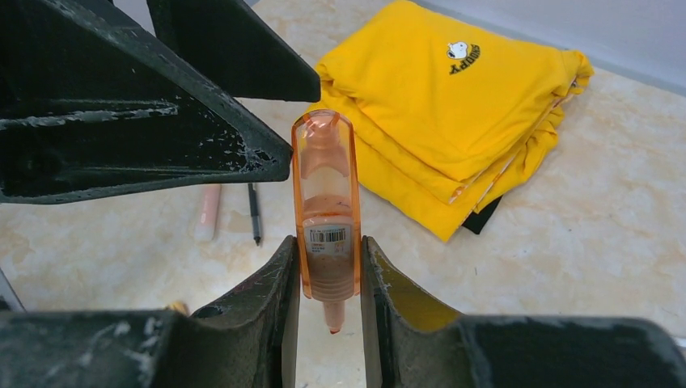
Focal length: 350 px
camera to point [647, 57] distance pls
17.7 inches
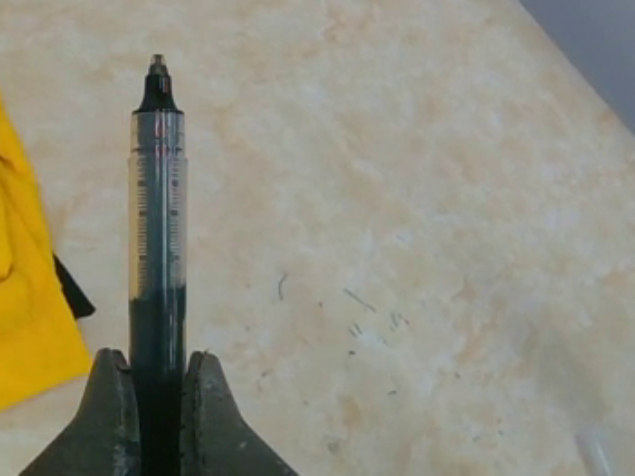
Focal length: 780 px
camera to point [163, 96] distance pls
5.1 inches
